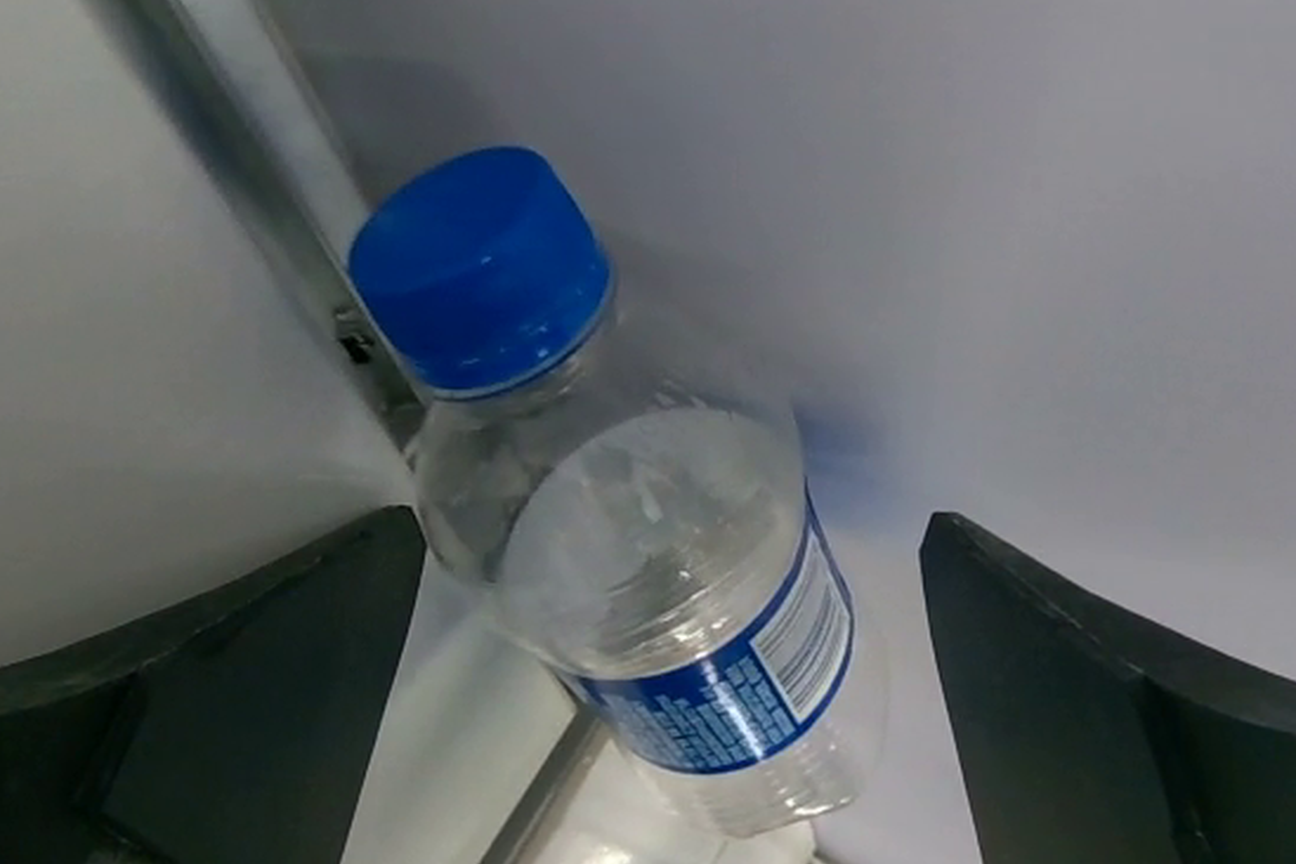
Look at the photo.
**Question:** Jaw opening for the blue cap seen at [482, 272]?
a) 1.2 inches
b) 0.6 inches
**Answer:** a

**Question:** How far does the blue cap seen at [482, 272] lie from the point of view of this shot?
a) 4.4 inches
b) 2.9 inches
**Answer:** a

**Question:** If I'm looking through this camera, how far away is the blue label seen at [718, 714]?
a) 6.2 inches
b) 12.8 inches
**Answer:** a

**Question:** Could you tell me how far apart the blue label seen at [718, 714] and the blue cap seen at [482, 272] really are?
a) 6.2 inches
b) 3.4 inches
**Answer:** b

